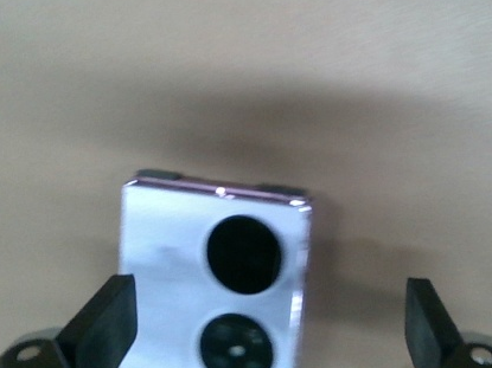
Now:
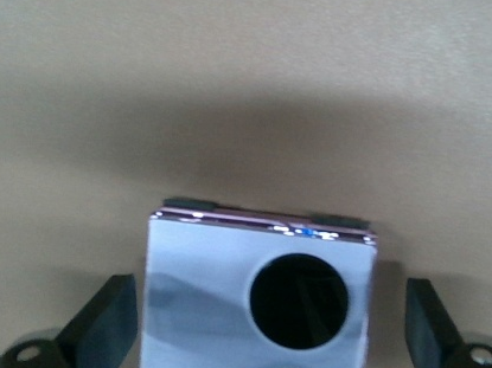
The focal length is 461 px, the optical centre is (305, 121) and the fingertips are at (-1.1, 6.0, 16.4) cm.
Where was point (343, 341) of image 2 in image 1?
[281, 289]
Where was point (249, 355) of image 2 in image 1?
[203, 299]
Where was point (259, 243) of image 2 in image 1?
[209, 206]
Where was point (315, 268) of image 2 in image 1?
[257, 228]
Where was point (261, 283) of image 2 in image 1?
[214, 240]
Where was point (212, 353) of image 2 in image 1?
[174, 298]
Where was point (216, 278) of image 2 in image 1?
[176, 236]
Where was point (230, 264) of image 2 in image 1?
[187, 224]
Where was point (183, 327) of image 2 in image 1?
[150, 276]
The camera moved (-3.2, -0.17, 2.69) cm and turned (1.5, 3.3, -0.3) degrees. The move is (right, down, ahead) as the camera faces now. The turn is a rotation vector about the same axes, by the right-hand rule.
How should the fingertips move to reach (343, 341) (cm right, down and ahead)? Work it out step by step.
Same point in image 1: (281, 289)
Lens distortion: small
Without the rotation = (281, 289) rotated by (-1.5, -3.3, 0.3) degrees = (253, 303)
Shift in x = 253 - 343 = -90 px
Pixels from centre = 253 - 305 = -52 px
Depth = (focal length * move right - pixels from centre * move ahead) / shift = (461 * (-3.2) - (-52) * 2.69) / (-90) = (-1475.2 - (-139.88)) / (-90) = -1335.32 / (-90) = 14.8 cm
Right of the camera = (x - centre x) * depth / focal length = (343 - 305) * 14.8 / 461 = 1.2 cm
Down from the camera = (y - centre y) * depth / focal length = (341 - 121) * 14.8 / 461 = 7.1 cm
From the fingertips = (right, down, depth) - fingertips = (1.2, 7.1, 14.8) - (-1.1, 6.0, 16.4) = (2.3, 1.1, -1.6) cm
Is that point where the fingertips would close? maybe
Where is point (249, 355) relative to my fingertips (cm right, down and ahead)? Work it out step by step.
Same point in image 1: (203, 299)
Lens distortion: small
Without the rotation = (203, 299) rotated by (-1.5, -3.3, 0.3) degrees = (173, 315)
Shift in x = 173 - 249 = -76 px
Pixels from centre = 173 - 305 = -132 px
Depth = (focal length * move right - pixels from centre * move ahead) / shift = (461 * (-3.2) - (-132) * 2.69) / (-76) = (-1475.2 - (-355.08)) / (-76) = -1120.12 / (-76) = 14.7 cm
Right of the camera = (x - centre x) * depth / focal length = (249 - 305) * 14.7 / 461 = -1.8 cm
Down from the camera = (y - centre y) * depth / focal length = (355 - 121) * 14.7 / 461 = 7.5 cm
From the fingertips = (right, down, depth) - fingertips = (-1.8, 7.5, 14.7) - (-1.1, 6.0, 16.4) = (-0.7, 1.5, -1.7) cm
Is that point where the fingertips would close? maybe
